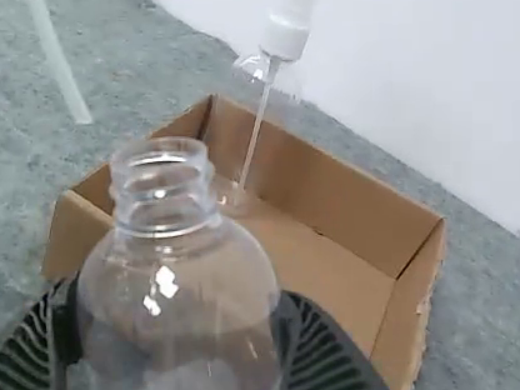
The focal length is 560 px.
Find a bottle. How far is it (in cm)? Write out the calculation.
Pixel: (176, 300)
Edges: (78, 311), (275, 308)
Size in the image = √((275 - 78)² + (311 - 308)²) = 197 px
True size ≈ 4.1 cm
Depth = focal length × true size / size in the image = 560 × 4.1 / 197 = 11.7 cm
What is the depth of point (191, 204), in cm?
11.5
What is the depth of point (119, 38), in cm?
47.3
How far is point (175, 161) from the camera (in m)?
0.115
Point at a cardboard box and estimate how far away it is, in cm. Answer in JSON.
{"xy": [349, 244], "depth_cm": 34.6}
